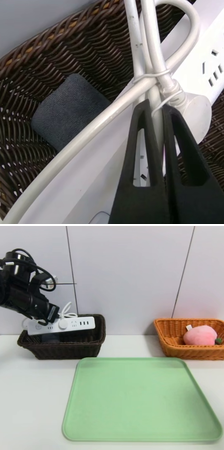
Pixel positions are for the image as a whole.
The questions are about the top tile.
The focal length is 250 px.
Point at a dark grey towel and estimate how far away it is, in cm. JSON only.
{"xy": [70, 108], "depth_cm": 22.0}
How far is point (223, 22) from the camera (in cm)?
18.8
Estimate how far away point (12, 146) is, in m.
0.21
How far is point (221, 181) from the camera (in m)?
0.21
